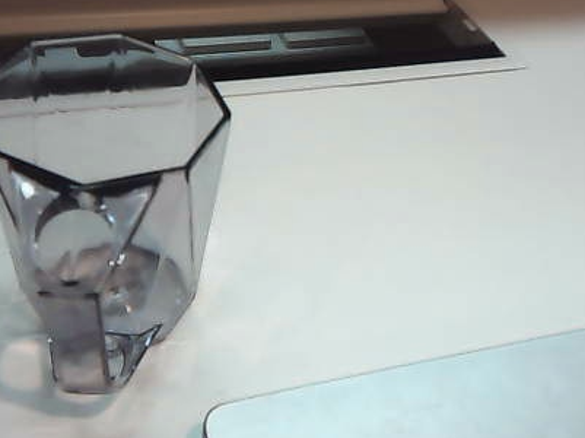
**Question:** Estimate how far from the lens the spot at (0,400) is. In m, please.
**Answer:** The spot at (0,400) sits about 0.242 m away.

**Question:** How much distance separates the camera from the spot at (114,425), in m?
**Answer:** Estimated at 0.243 m.

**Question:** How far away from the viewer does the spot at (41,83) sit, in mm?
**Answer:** I'd estimate 229 mm.

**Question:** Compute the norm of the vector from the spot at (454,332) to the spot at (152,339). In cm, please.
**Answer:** Around 13.4 cm.

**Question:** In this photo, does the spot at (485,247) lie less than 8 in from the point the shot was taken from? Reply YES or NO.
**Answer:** NO.

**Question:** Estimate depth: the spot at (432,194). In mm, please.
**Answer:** Approximately 364 mm.

